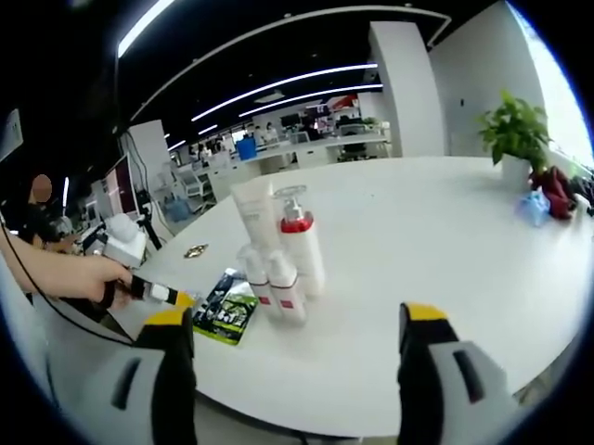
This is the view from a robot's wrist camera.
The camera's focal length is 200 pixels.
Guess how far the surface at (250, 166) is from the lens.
9.2 feet

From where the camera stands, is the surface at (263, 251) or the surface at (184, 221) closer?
the surface at (263, 251)

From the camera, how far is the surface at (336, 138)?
9.7 feet

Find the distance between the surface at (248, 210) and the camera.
0.8 feet

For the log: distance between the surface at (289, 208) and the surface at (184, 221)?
12.0 feet

